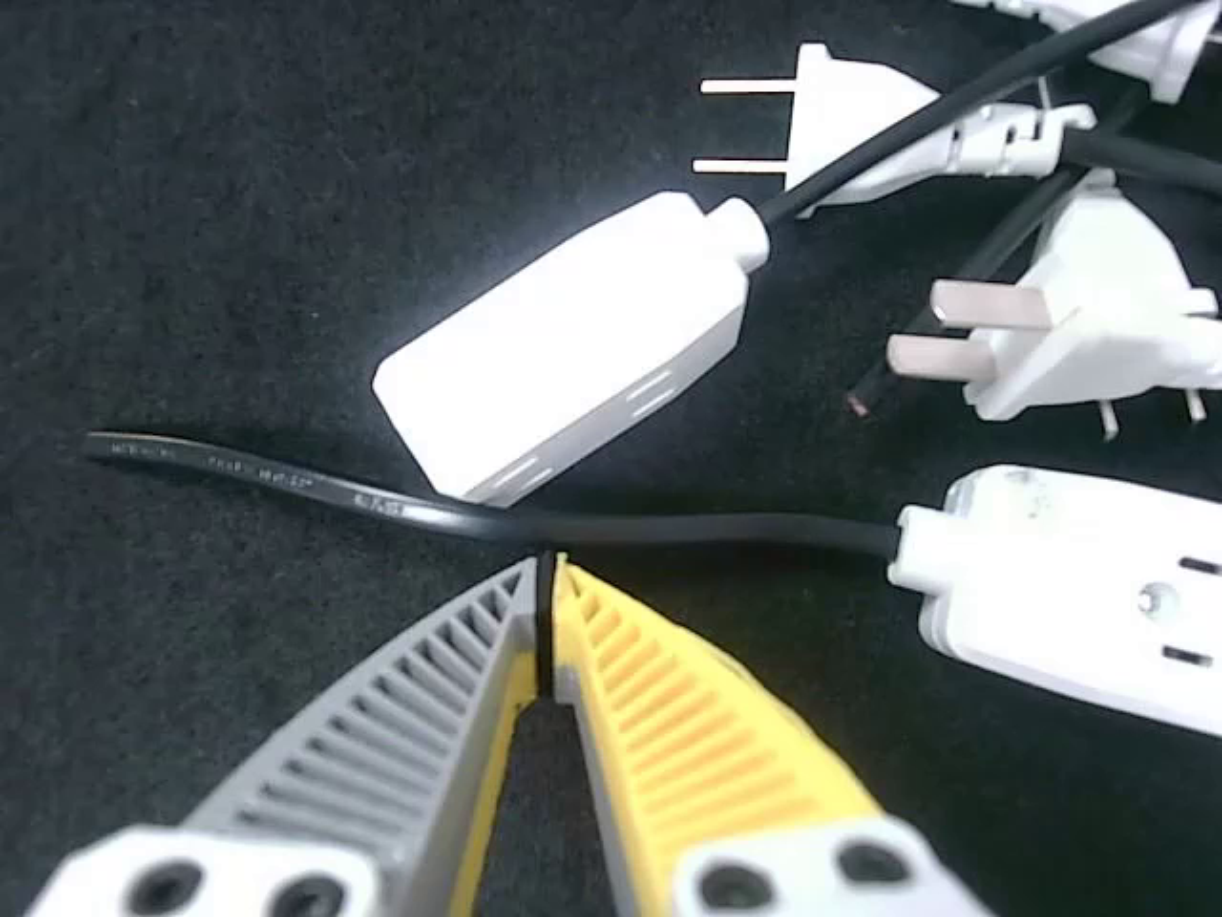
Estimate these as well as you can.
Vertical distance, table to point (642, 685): 34 millimetres
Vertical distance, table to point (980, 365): 15 millimetres
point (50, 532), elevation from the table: 0 millimetres
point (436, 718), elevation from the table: 41 millimetres
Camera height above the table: 137 millimetres
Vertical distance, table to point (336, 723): 42 millimetres
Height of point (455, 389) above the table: 27 millimetres
